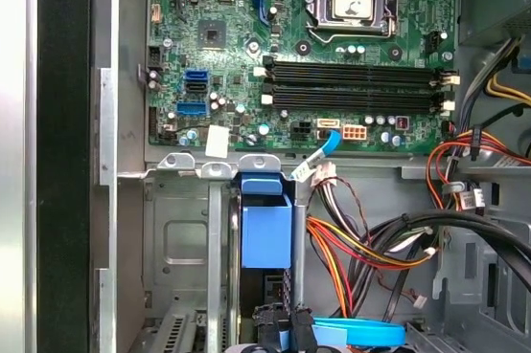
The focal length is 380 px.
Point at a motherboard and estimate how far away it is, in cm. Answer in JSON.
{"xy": [282, 46], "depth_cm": 29.9}
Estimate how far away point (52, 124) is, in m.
0.136
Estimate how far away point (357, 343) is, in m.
0.162
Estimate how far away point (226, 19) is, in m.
0.296
